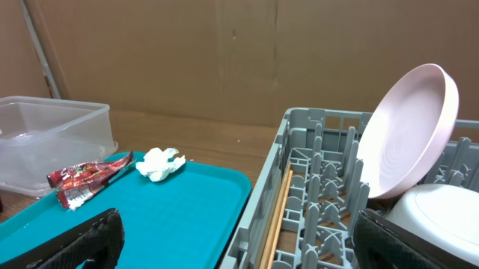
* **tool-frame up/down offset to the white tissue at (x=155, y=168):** 15.7 centimetres down.
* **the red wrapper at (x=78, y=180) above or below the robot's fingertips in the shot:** Above.
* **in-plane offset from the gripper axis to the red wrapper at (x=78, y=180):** 25.2 centimetres left, 15.5 centimetres down.
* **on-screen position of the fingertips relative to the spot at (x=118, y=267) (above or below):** Above.
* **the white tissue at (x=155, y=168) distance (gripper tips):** 35.4 centimetres.
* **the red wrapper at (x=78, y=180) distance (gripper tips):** 38.3 centimetres.
